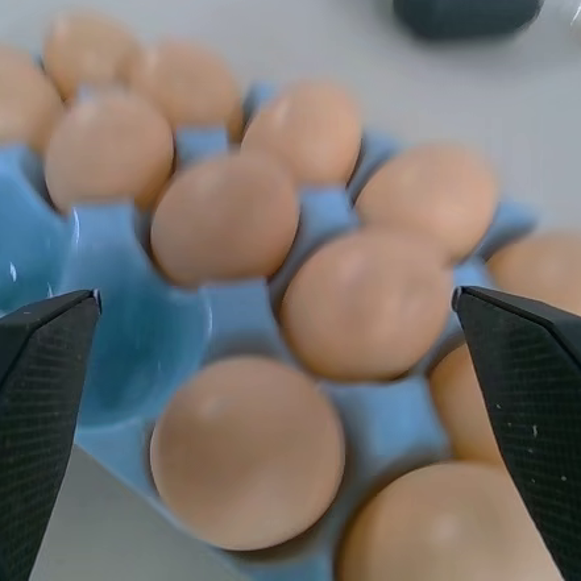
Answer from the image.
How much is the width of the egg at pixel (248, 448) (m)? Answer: 0.040 meters.
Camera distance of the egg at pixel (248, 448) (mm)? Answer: 103 millimeters.
